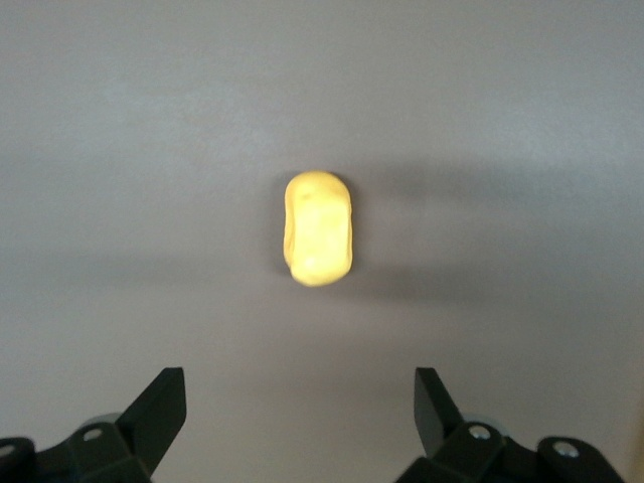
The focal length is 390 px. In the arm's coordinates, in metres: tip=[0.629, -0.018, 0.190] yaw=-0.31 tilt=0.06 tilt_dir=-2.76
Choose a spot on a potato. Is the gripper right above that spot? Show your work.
Potato: at (319, 228)
Going straight down, the gripper lands at: (324, 289)
Gap right in the image ≈ 0.001 m
Gap up in the image ≈ 0.058 m
Image right, in the arm's axes = (cos(yaw), sin(yaw)) = (cos(-0.31), sin(-0.31)) = (0.952, -0.305)
Image up, in the arm's axes = (-sin(yaw), cos(yaw)) = (0.305, 0.952)
Move = gap right × image right + gap up × image up = 0.001 × (0.952, -0.305) + 0.058 × (0.305, 0.952) = (0.019, 0.055) m
New position = tip + move = (0.629, -0.018) + (0.019, 0.055) = (0.648, 0.037) m
Distance to move = √(0.019² + 0.055²) = 0.058 m
Lined up (within 0.02 m)? 0.058 ≥ 0.02, so no
